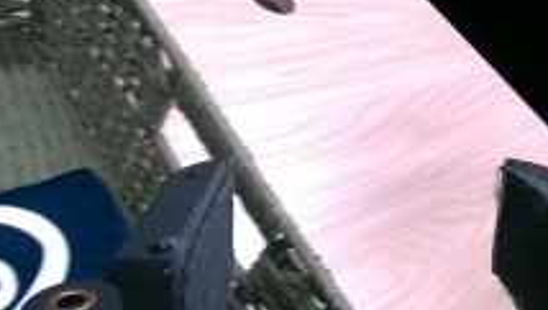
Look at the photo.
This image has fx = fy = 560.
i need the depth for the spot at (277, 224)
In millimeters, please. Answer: 205
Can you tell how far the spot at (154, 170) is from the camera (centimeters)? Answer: 27.5
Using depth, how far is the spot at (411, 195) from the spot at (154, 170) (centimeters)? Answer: 22.9
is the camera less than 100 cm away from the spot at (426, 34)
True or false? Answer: true
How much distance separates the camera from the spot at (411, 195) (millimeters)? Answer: 432
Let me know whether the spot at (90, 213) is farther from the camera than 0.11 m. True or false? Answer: true
